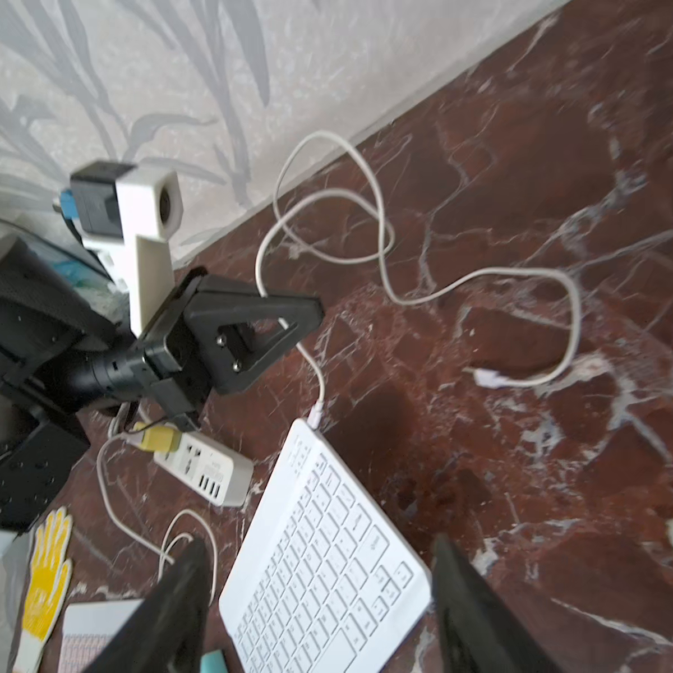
**Which side of the image, right or left, is nearer to the white power strip?**
left

**Tapping the white power strip on its left edge sends it which way, toward the centre or away from the centre of the image?**
toward the centre

